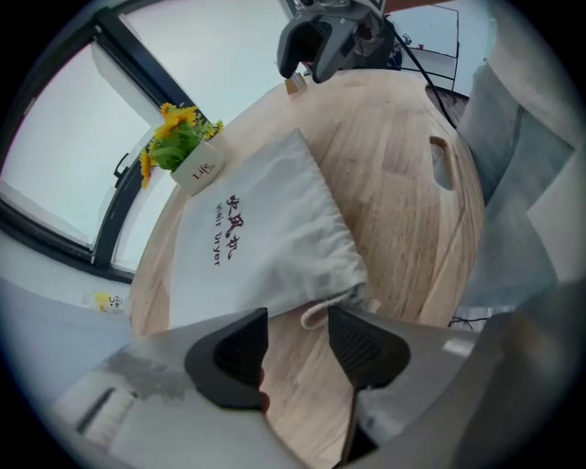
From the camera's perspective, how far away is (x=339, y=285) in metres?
0.091

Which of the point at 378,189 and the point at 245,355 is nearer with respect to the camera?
the point at 245,355

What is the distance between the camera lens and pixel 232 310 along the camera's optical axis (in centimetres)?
12.1

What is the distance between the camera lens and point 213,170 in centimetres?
26.1

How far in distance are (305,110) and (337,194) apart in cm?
26.4

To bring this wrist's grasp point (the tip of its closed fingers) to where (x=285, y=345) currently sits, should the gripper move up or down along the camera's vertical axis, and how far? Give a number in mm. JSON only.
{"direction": "down", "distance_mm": 41}

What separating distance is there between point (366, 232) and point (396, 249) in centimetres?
2.9

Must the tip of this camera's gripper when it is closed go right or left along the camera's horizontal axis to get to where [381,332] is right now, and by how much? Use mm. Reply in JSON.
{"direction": "right", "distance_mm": 30}

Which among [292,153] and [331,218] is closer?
[331,218]

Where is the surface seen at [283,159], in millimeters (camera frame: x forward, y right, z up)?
(171, -16, 105)

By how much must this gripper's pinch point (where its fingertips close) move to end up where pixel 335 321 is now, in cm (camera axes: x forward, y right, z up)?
(-3.1, 1.8, 0.0)

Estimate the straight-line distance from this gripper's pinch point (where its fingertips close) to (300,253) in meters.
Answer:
0.041

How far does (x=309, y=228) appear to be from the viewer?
0.118m

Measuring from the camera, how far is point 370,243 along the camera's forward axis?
107 mm

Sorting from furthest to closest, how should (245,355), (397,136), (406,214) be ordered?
(397,136), (406,214), (245,355)

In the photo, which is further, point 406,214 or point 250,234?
point 250,234

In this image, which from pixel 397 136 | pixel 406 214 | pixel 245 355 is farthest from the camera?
pixel 397 136

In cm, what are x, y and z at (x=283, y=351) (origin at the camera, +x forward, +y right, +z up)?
(10.1, -1.1, -10.0)

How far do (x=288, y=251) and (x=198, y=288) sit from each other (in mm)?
142

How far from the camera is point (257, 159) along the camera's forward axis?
0.648 ft

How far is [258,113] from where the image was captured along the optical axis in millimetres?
352

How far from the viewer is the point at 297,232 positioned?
0.122m

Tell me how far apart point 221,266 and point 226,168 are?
22.0 centimetres

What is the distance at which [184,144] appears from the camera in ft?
0.669

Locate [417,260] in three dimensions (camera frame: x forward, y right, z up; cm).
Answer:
(8.7, 9.7, -1.8)

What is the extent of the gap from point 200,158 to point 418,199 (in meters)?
0.364

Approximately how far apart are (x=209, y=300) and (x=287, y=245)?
0.393 feet
